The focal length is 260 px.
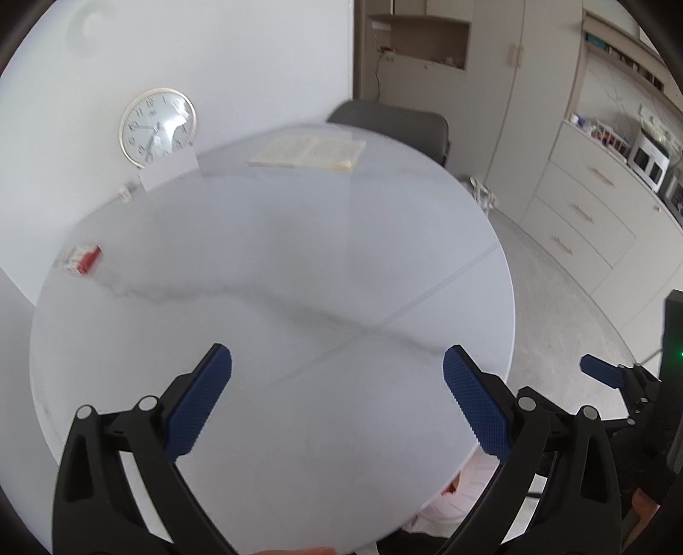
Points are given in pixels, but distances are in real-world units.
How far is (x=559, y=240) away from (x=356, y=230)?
176.5cm

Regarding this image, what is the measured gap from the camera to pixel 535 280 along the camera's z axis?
4.489ft

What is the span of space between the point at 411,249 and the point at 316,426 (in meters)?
0.334

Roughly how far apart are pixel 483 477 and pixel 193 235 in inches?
34.76

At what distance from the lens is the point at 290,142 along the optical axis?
758mm

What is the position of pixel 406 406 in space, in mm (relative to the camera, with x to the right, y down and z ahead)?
(87, 161, 298)

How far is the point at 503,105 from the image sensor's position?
1242 millimetres

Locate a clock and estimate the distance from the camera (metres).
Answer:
(157, 126), 0.556 metres

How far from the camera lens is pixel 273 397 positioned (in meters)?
0.306

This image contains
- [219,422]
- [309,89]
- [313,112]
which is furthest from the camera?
[313,112]

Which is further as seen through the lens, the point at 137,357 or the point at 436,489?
the point at 137,357

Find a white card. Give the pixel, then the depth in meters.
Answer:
(169, 169), 0.632 meters

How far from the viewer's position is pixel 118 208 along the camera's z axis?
23.11 inches

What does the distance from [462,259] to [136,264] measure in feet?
2.171

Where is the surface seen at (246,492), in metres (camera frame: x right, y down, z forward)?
(-0.109, 0.257, 0.225)

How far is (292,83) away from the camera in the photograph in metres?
0.747

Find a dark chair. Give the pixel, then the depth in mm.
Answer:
[393,124], 828 mm

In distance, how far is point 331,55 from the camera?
730mm

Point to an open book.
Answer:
[310,152]

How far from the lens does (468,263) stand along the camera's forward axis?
0.444 metres

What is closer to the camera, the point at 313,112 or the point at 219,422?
the point at 219,422
